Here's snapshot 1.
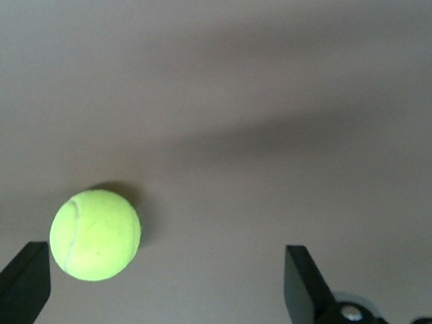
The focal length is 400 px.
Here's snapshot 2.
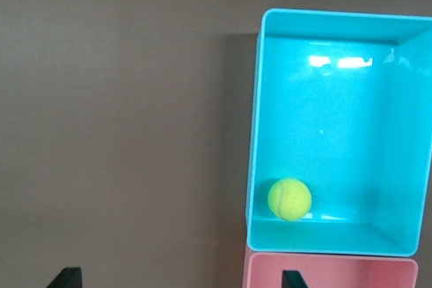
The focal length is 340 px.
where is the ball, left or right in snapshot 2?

right

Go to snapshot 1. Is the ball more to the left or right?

left

